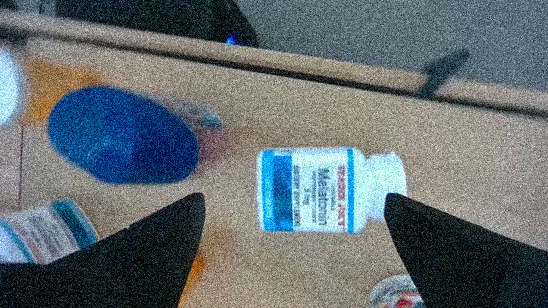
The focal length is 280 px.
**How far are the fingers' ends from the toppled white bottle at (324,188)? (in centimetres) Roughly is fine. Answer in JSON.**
{"result_cm": 5}

